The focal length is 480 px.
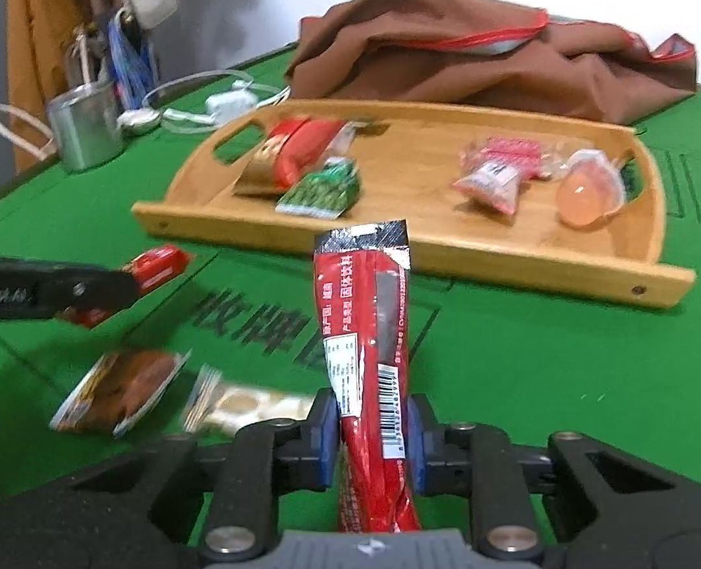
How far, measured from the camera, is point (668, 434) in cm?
17.6

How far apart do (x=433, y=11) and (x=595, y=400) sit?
0.447m

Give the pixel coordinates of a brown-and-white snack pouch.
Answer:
[127, 390]

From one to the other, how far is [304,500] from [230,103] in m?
0.486

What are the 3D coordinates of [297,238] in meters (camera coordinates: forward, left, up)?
(0.299, 0.033, 0.029)

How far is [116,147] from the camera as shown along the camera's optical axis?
0.521 meters

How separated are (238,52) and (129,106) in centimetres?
35.4

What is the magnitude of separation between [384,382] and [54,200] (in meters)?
0.473

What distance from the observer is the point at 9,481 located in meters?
0.181

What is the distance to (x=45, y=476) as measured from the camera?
0.609 ft

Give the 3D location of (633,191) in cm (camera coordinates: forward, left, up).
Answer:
(34.1, -23.0, 7.6)

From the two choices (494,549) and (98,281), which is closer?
(494,549)

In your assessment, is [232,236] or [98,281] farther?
[232,236]

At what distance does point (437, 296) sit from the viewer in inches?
10.53

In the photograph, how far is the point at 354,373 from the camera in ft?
0.435

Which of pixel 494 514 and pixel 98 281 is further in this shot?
pixel 98 281

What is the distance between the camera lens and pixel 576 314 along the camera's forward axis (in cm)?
24.4

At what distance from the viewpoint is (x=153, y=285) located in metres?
0.239
